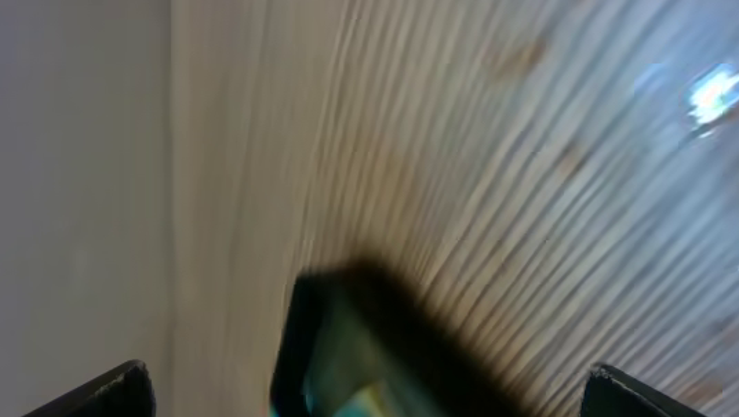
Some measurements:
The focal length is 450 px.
| the surface at [279, 374] distance from lens (m) | 0.363 |
| the surface at [98, 64] distance from lens (m) | 0.429 |
| the surface at [164, 290] distance from lens (m) | 0.667 |
| the surface at [497, 333] distance from lens (m) | 0.230 |
| the surface at [428, 261] distance from lens (m) | 0.255 |
| the surface at [570, 84] distance from lens (m) | 0.177 |
| the surface at [720, 29] camera depth (m) | 0.140 |
